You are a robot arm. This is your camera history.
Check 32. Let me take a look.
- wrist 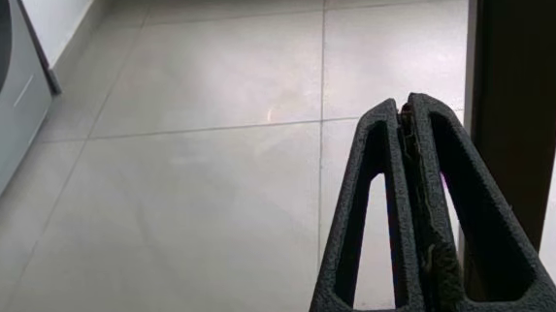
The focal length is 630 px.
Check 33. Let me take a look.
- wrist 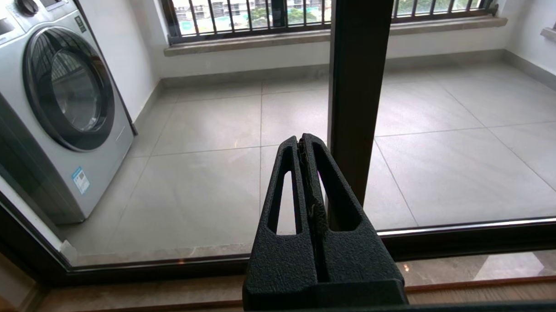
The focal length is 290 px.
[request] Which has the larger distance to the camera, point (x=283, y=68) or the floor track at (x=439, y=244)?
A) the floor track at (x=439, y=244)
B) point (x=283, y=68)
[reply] B) point (x=283, y=68)
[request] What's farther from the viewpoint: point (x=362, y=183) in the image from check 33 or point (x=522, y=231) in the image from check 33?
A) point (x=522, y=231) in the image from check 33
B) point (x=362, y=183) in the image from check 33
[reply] A) point (x=522, y=231) in the image from check 33
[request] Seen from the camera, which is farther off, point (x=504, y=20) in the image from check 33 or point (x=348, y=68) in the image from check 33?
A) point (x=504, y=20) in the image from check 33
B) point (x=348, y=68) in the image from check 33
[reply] A) point (x=504, y=20) in the image from check 33
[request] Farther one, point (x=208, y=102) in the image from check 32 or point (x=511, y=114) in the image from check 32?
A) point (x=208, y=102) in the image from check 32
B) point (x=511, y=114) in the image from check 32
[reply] A) point (x=208, y=102) in the image from check 32
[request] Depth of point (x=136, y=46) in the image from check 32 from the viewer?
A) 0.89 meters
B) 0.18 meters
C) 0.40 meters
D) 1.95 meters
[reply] D) 1.95 meters
